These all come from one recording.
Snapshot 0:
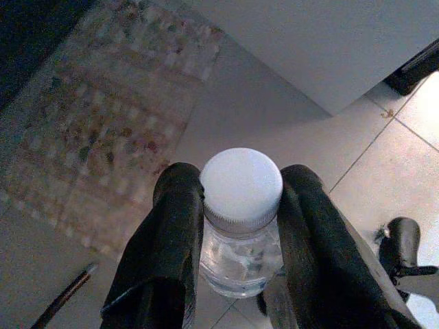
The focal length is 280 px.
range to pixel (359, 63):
42 centimetres
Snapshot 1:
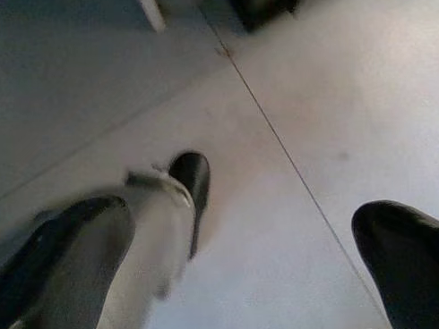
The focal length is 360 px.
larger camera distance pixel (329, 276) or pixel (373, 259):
pixel (329, 276)
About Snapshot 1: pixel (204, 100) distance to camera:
62 centimetres
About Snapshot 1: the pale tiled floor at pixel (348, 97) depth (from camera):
61 centimetres
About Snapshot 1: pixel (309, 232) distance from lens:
62 centimetres
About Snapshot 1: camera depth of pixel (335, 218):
61 centimetres
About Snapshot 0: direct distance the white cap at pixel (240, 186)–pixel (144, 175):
62 centimetres
